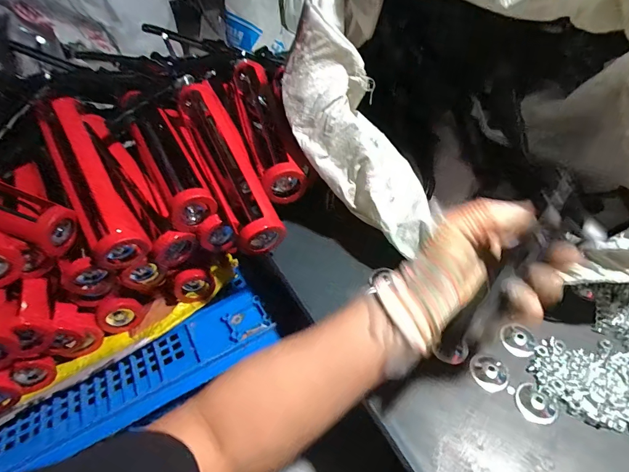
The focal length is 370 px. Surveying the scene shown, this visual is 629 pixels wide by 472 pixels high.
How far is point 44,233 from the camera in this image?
41.8 centimetres

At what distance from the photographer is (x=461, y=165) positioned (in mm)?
479

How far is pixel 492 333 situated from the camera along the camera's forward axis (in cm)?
36.7

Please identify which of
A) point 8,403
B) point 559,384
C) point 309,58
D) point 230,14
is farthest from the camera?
point 230,14

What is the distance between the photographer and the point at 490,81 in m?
0.469

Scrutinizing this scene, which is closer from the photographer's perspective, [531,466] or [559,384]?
[531,466]

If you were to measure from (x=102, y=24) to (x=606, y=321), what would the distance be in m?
1.261

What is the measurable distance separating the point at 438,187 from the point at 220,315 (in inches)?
13.05

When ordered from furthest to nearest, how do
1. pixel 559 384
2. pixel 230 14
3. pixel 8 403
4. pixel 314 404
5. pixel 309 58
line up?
1. pixel 230 14
2. pixel 8 403
3. pixel 309 58
4. pixel 559 384
5. pixel 314 404

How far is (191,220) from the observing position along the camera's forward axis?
42.9 cm

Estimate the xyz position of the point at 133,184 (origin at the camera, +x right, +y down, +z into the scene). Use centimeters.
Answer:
(-26.1, -7.4, 54.0)

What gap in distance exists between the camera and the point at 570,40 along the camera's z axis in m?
0.399

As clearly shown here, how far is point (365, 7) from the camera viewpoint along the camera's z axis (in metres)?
0.377

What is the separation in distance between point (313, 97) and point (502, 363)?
1.060 ft

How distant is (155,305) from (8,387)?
18.1 cm

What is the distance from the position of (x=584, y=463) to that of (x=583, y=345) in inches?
4.13

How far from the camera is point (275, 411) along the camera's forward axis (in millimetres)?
279

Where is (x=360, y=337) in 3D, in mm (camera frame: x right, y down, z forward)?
(34, 77, 281)

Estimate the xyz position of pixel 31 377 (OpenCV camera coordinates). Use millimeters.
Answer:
(-346, 173, 457)

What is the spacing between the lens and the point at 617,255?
0.314 metres

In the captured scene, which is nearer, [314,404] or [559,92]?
[314,404]

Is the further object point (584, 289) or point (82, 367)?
point (82, 367)

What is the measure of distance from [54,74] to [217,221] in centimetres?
33.7
